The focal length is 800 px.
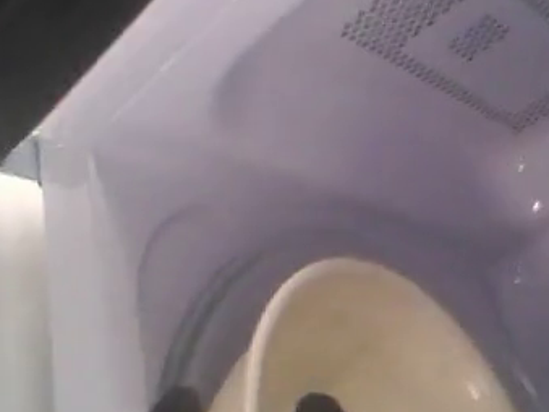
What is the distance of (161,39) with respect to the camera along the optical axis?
24.9 centimetres

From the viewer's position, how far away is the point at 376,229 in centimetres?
37.9

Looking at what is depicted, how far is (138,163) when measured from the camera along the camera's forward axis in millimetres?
285

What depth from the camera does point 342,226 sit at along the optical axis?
14.27 inches

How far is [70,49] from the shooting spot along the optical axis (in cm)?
25.3

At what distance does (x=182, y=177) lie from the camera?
0.970 feet

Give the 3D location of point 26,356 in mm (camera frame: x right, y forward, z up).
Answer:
(-85, 271, -52)

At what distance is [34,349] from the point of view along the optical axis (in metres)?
0.275

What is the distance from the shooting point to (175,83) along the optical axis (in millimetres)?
267

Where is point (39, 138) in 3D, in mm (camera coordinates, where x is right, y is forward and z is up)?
(-81, 273, 23)

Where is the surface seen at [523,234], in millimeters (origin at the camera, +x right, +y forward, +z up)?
(127, 413, -15)

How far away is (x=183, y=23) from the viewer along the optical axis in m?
0.246
